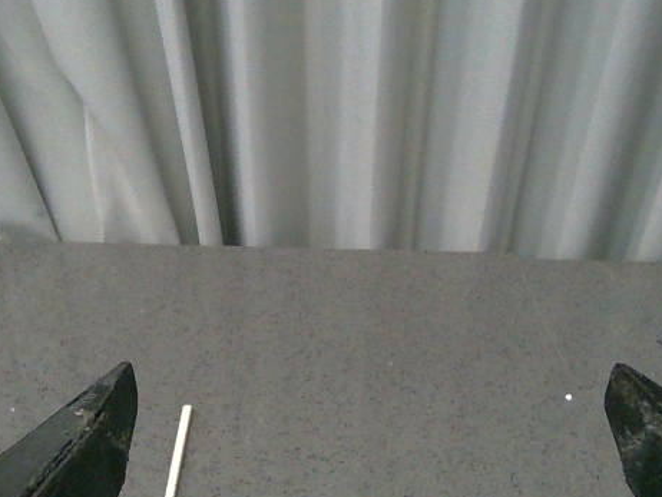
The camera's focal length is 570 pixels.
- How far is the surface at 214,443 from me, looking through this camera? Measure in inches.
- I'd say 17.3 in.
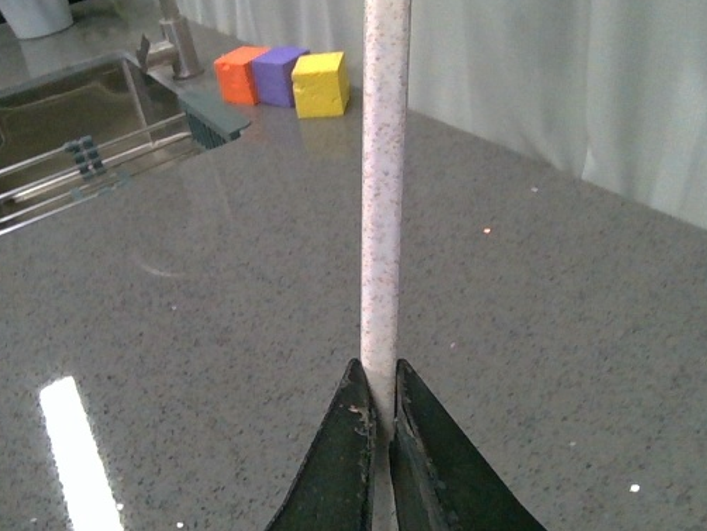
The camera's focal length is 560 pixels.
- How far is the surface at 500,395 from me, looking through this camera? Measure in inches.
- I'd say 14.0 in.
